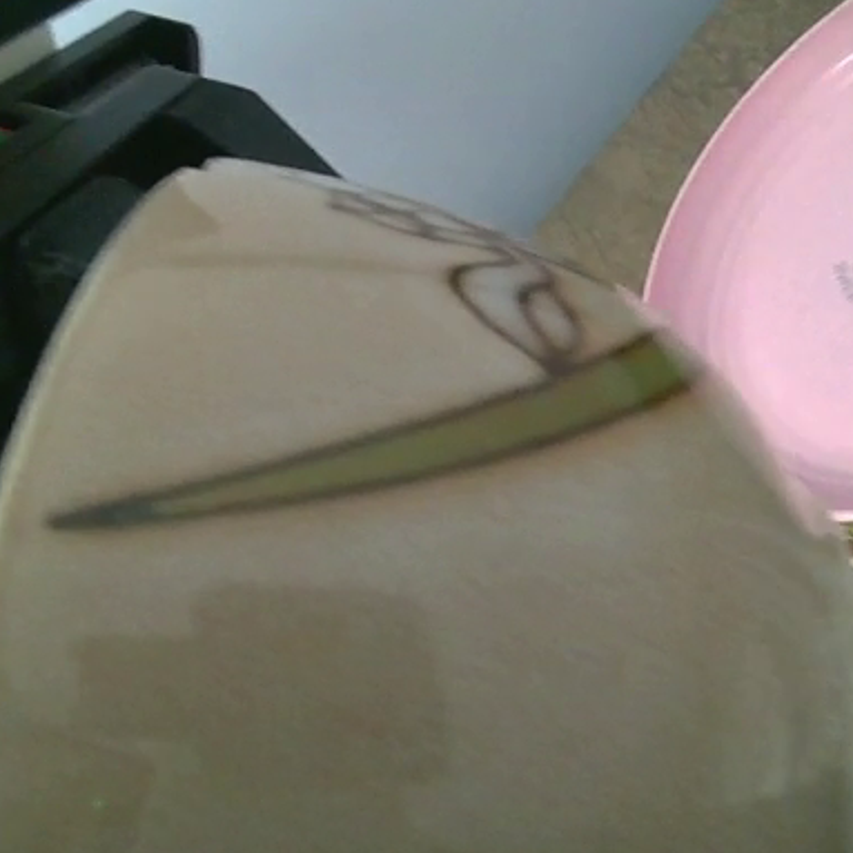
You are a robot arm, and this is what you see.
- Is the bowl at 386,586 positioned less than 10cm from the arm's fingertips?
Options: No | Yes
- Yes
